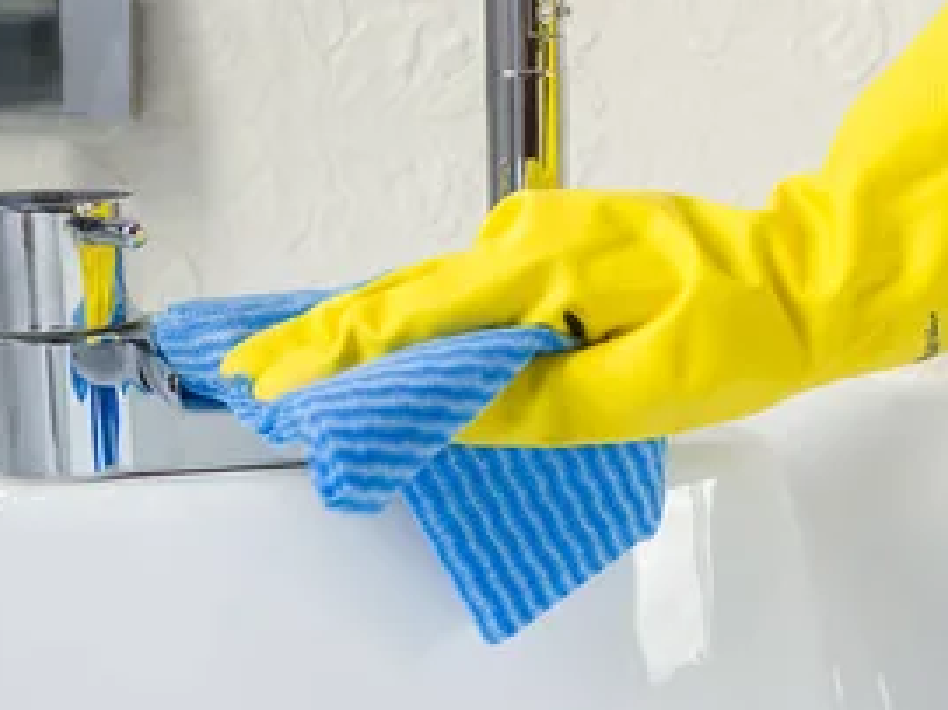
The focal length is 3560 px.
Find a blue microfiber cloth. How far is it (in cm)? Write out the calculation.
Location: (421, 466)
Endpoints: (162, 313), (627, 550)
Size in the image = sqrt((627 - 162)**2 + (550 - 313)**2) = 522 px
Real size ~ 14.8 cm
Distance from the camera = focal length * real size / size in the image = 3560 * 14.8 / 522 = 100.9 cm
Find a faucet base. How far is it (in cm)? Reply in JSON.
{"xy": [85, 410], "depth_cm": 102.5}
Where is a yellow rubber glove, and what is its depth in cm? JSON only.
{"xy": [764, 264], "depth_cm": 105.2}
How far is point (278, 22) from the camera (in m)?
1.265
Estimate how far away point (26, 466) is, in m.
1.025
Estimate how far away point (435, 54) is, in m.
1.267
